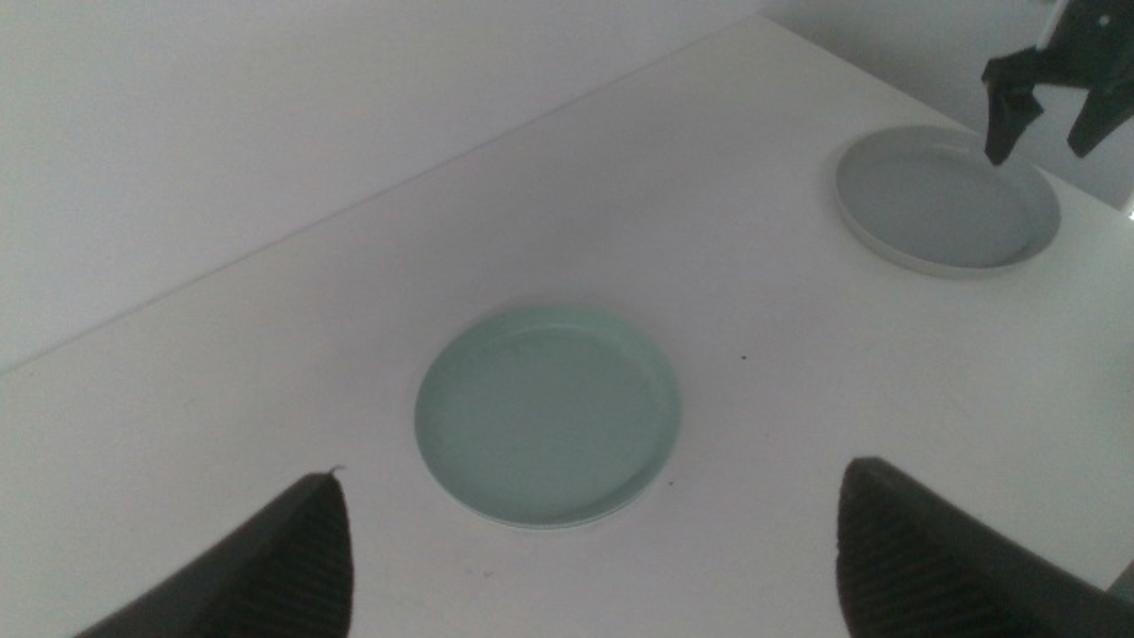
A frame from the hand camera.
(1) How much is the width of the mint green bowl at [546, 417] (inches)?
Solution: 7.3
(2) Which is nearer to us in this shot, the mint green bowl at [546, 417] or the grey bowl at [943, 199]?
Solution: mint green bowl
